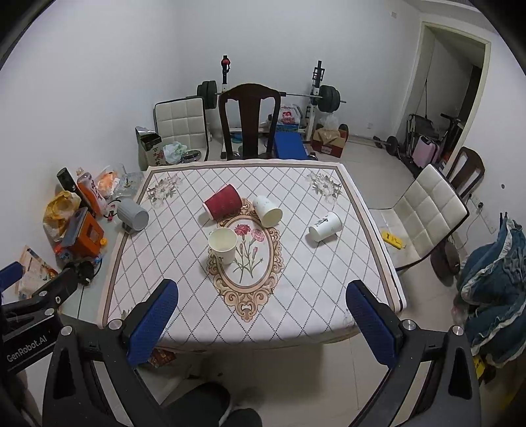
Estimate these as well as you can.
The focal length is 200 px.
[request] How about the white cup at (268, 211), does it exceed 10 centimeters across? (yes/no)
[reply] no
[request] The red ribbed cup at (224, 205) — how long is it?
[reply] Approximately 11.0 centimeters.
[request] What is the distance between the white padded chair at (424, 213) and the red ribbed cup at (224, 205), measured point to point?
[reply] Around 107.0 centimeters, point to point.
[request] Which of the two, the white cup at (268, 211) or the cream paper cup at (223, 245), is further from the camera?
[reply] That would be the white cup.
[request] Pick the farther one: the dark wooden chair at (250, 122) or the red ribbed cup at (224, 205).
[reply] The dark wooden chair, it's more distant.
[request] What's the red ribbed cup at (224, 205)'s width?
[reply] 7.6 centimeters wide.
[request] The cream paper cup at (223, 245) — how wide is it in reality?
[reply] My estimate is 7.1 centimeters.
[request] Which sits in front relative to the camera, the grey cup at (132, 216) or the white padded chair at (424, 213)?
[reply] Going with the grey cup.
